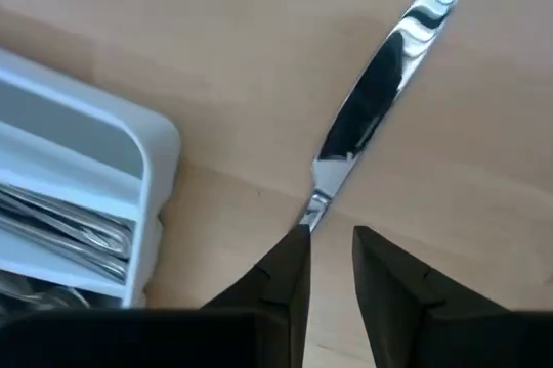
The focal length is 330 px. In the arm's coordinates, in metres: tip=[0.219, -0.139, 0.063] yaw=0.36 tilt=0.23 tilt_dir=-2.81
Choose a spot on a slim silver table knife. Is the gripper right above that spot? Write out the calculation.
Slim silver table knife: pixel (402, 50)
Going straight down, the gripper lands at: (353, 174)
Error right in the picture ≈ 0.019 m
Error up in the picture ≈ 0.060 m
Picture right, in the arm's axes = (cos(yaw), sin(yaw)) = (cos(0.36), sin(0.36)) = (0.936, 0.352)
Picture up, in the arm's axes = (-sin(yaw), cos(yaw)) = (-0.352, 0.936)
Move = error right * picture right + error up * picture up = 0.019 * (0.936, 0.352) + 0.060 * (-0.352, 0.936) = (-0.003, 0.063) m
Target = tip + move = (0.219, -0.139) + (-0.003, 0.063) = (0.216, -0.076) m
Length of the move = sqrt((-0.003)^2 + 0.063^2) = 0.063 m
Lined up (within 0.02 m)? 0.063 >= 0.02, so no
